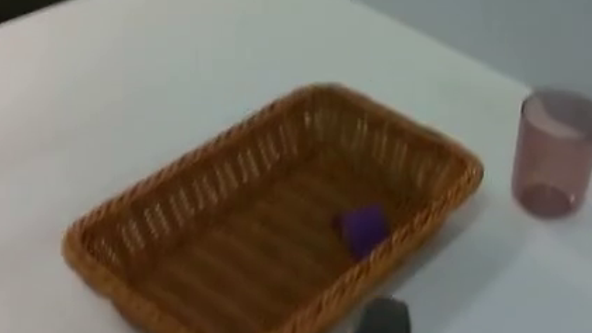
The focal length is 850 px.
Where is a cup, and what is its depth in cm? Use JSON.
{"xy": [561, 124], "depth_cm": 73.0}
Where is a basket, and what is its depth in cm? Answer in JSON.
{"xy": [221, 255], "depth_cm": 68.1}
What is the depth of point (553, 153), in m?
0.697
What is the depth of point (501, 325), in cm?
64.5
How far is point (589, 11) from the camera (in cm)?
82.7
